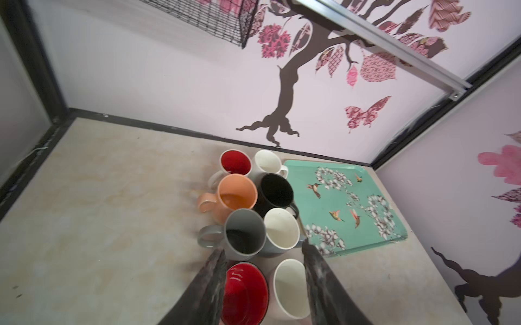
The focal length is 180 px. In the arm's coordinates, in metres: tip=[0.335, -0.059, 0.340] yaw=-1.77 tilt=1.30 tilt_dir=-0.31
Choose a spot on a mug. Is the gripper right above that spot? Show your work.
Mug: at (236, 195)
Spot straight below the gripper: below the image
Error right in the image ≈ 0.038 m
Error up in the image ≈ 0.225 m
Image right, in the arm's axes = (cos(yaw), sin(yaw)) = (cos(-1.77), sin(-1.77)) = (-0.198, -0.980)
Image up, in the arm's axes = (-sin(yaw), cos(yaw)) = (0.980, -0.198)
Move = error right × image right + error up × image up = 0.038 × (-0.198, -0.980) + 0.225 × (0.980, -0.198) = (0.213, -0.082) m
Target = tip + move = (0.335, -0.059) + (0.213, -0.082) = (0.548, -0.141) m
Length of the move = √(0.213² + (-0.082)²) = 0.228 m
Lined up (within 0.02 m)? 0.228 ≥ 0.02, so no
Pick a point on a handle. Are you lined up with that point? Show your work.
Handle: at (207, 201)
Spot straight below the gripper: below the image
Error right in the image ≈ -0.026 m
Error up in the image ≈ 0.174 m
Image right, in the arm's axes = (cos(yaw), sin(yaw)) = (cos(-1.77), sin(-1.77)) = (-0.198, -0.980)
Image up, in the arm's axes = (-sin(yaw), cos(yaw)) = (0.980, -0.198)
Move = error right × image right + error up × image up = -0.026 × (-0.198, -0.980) + 0.174 × (0.980, -0.198) = (0.176, -0.009) m
Target = tip + move = (0.335, -0.059) + (0.176, -0.009) = (0.511, -0.068) m
Length of the move = √(0.176² + (-0.009)²) = 0.176 m
Lined up (within 0.02 m)? 0.176 ≥ 0.02, so no
